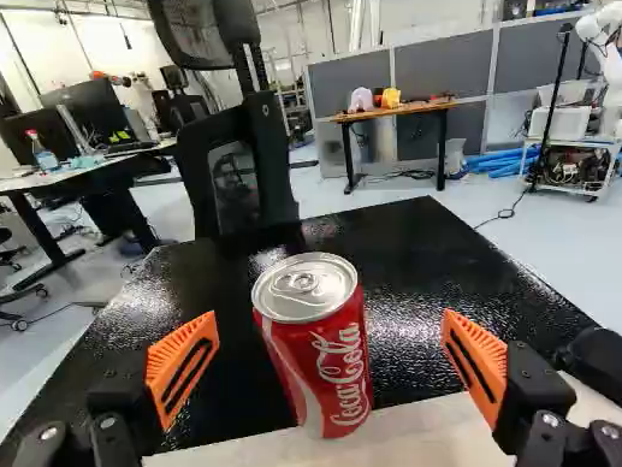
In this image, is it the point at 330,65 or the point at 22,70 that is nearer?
the point at 330,65

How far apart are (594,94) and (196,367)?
9.731 ft

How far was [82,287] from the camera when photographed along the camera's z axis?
2.14 metres

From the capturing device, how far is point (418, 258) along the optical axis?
330 millimetres

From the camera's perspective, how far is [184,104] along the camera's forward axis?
2.54 metres

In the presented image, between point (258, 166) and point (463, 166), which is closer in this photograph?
point (258, 166)

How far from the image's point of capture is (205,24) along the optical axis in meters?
0.65

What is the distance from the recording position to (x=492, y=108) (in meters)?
2.60

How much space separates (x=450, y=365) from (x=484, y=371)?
0.09 meters

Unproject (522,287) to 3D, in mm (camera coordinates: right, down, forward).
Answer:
(199, 50, 257)

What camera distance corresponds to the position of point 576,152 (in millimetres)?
1943

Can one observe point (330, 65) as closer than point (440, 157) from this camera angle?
No

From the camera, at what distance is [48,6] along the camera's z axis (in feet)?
17.71

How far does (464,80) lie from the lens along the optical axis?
2.55 meters

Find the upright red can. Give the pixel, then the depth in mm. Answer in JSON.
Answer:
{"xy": [315, 371], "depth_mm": 138}

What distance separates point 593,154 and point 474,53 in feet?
4.09

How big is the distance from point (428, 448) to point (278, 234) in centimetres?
34.7

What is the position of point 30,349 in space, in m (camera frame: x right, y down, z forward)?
(-1.531, 0.637, 1.580)
